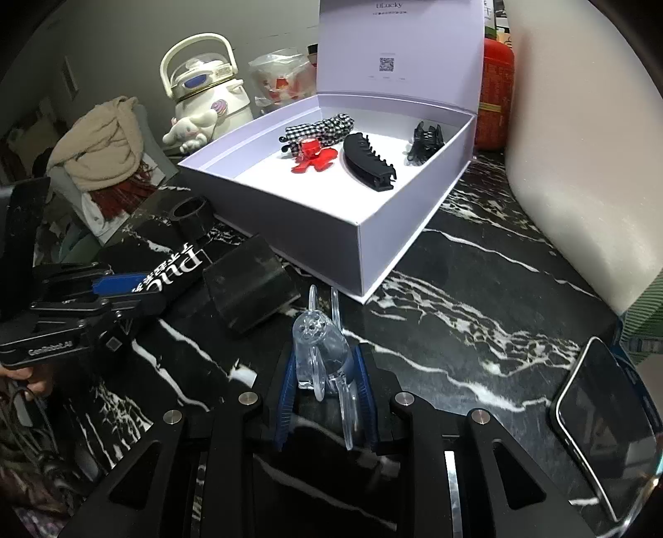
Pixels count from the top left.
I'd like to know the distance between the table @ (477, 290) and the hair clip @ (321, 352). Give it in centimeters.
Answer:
10.6
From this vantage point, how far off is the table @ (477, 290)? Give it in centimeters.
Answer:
14.2
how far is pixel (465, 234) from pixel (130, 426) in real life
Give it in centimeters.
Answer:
28.2
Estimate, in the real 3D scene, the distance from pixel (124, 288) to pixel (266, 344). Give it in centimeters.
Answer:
13.2
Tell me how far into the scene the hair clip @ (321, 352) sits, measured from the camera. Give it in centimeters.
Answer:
10.7
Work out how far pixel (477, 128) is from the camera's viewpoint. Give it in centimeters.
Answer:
22.3
